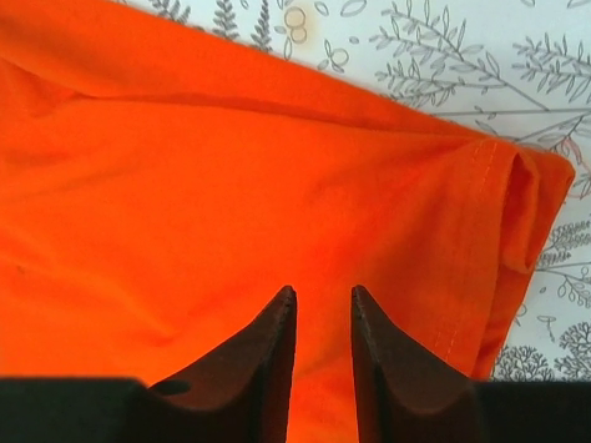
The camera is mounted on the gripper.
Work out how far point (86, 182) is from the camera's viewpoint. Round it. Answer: 10 inches
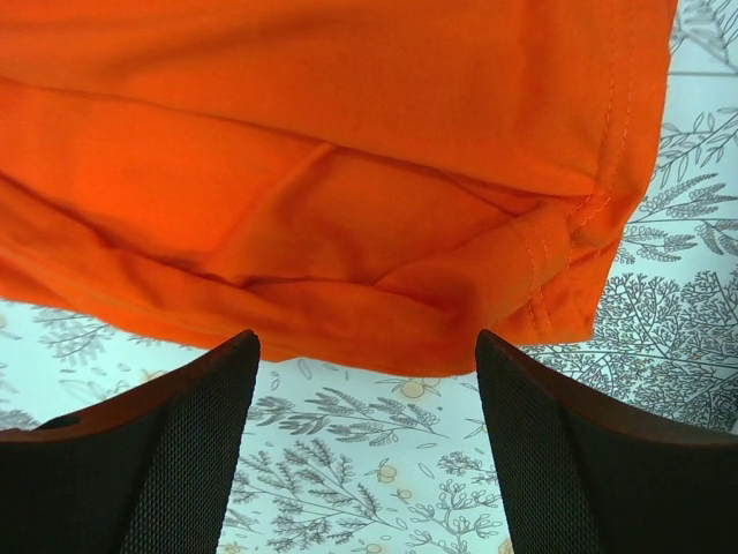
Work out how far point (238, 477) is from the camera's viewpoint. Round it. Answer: 11 inches
